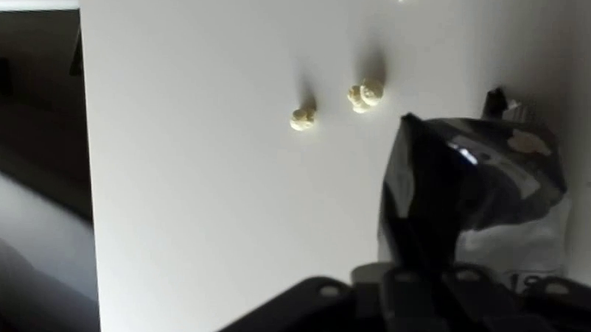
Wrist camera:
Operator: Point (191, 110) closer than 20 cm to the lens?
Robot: no
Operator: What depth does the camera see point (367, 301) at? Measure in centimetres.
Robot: 12.5
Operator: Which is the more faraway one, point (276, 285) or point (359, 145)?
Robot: point (276, 285)
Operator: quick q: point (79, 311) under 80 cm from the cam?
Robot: no
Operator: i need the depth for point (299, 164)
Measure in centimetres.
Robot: 38.0
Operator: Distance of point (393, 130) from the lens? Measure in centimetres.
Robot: 32.9
